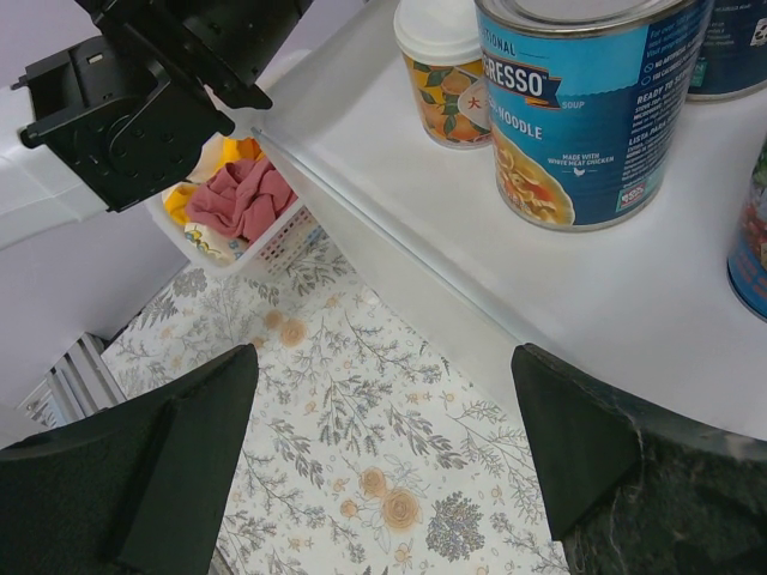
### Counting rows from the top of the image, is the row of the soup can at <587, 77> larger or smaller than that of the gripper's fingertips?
smaller

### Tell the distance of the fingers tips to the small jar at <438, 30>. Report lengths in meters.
0.167 m

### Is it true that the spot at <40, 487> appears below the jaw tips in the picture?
yes

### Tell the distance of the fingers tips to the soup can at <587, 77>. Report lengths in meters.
0.116 m

